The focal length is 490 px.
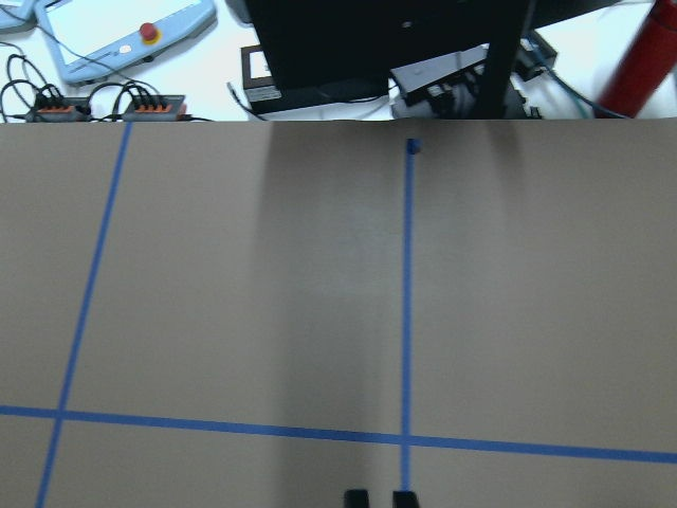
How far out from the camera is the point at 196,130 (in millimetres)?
684

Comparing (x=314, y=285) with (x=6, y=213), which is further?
(x=6, y=213)

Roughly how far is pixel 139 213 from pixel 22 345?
0.215 m

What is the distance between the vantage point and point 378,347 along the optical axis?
1.834ft

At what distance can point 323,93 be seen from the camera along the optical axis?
778mm

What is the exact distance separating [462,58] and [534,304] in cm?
39.4

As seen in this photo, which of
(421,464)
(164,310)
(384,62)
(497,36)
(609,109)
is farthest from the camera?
(609,109)

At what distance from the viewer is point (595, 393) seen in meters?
0.520

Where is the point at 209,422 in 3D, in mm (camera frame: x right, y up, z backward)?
(-146, -192, -550)

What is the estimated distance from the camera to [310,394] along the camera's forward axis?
54.9cm

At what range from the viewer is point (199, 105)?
818 millimetres

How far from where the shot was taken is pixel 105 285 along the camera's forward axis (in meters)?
0.620

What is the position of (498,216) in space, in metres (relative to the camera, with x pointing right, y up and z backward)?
(0.194, 0.044, -0.597)

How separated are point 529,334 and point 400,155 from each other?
0.895 feet

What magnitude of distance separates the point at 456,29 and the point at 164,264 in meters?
0.474

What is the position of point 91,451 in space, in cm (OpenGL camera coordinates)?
(-28.1, -22.5, -55.3)

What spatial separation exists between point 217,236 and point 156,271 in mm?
88

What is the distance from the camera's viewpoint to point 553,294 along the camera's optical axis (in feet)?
1.833

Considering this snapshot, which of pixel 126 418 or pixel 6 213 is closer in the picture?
pixel 126 418

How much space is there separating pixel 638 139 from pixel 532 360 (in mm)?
315

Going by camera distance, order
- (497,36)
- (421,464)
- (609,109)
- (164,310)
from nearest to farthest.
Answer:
(421,464), (497,36), (164,310), (609,109)

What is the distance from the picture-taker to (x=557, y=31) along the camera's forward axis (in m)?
0.811
